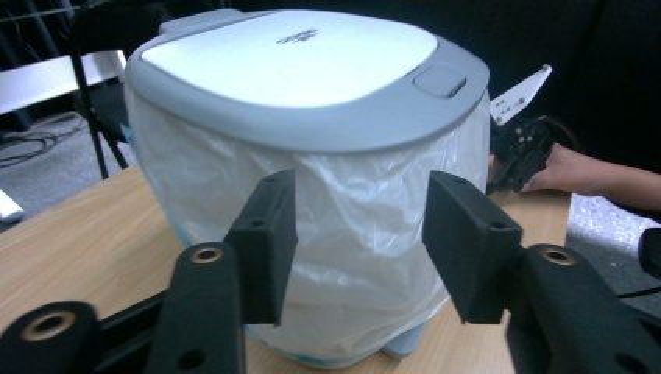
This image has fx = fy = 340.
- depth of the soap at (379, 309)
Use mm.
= not in frame
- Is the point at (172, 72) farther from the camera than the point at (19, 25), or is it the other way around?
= point at (19, 25)
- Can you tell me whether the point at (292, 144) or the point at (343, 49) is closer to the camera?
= point at (292, 144)
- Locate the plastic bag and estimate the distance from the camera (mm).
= (367, 234), 154 mm
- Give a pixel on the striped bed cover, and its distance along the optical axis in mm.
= no striped bed cover in this image
